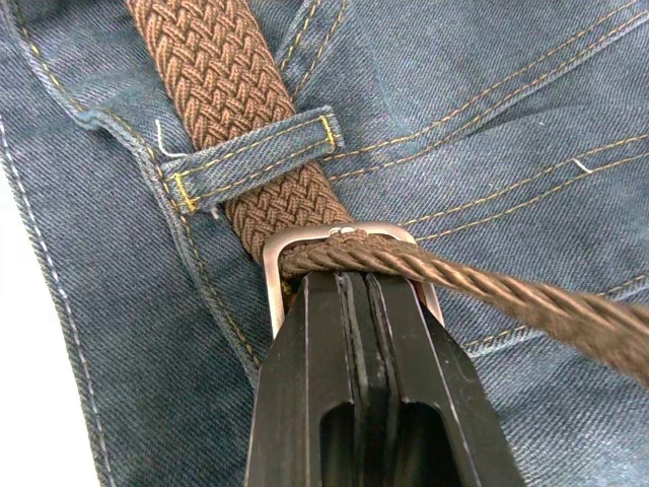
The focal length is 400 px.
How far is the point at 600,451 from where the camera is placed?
0.093 metres

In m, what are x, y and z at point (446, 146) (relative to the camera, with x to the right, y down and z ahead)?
(0.036, -0.028, 0.118)

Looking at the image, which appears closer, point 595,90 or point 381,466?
point 381,466

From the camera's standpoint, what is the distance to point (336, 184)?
113mm

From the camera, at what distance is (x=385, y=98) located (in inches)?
4.68

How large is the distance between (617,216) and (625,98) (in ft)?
0.148

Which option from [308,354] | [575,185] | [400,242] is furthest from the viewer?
[575,185]

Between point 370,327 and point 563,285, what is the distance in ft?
0.224

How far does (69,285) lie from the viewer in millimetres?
96

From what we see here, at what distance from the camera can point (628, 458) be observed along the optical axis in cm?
9.4

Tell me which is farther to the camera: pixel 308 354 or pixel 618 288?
pixel 618 288

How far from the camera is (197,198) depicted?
9.8 cm

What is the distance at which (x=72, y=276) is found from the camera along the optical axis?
97 mm

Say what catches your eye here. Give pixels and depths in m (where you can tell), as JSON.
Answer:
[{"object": "silver buckle", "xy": [301, 234], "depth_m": 0.091}, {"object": "braided belt", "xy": [219, 72], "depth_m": 0.104}, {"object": "taut strand", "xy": [527, 303]}]

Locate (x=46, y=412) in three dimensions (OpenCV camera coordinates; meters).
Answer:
(-0.066, 0.041, 0.093)

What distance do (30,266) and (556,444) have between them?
0.455 feet

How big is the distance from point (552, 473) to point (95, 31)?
0.166 meters

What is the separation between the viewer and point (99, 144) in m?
0.106
